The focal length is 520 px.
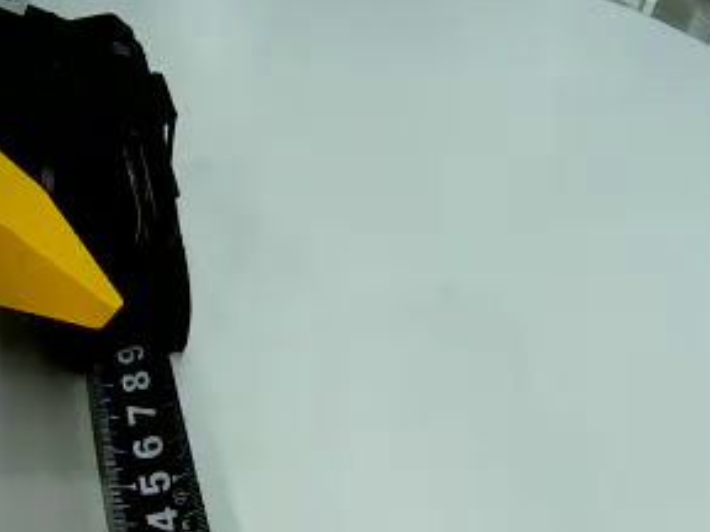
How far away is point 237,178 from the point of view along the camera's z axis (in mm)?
196

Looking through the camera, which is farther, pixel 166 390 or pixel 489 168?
pixel 489 168

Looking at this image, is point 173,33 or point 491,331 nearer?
point 491,331

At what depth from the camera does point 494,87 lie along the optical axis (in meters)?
0.274

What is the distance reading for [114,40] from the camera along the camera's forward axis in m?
0.130

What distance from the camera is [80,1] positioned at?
324mm

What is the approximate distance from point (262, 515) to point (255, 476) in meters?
0.011

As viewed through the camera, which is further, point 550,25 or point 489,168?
point 550,25

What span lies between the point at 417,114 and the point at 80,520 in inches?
8.54

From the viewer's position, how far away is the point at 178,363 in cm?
14.8

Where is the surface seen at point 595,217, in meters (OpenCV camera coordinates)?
(0.114, -0.028, 0.227)

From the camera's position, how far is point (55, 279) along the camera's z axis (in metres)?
0.095

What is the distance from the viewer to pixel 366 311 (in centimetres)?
17.1

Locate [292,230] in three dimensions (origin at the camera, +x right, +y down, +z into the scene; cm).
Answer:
(-2.2, -1.3, 18.5)

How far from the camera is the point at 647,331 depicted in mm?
196

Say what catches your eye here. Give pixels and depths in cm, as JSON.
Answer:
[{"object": "case", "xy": [156, 291], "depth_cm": 13.1}]

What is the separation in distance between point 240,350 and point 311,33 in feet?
0.669

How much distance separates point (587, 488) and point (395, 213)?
11.9 cm
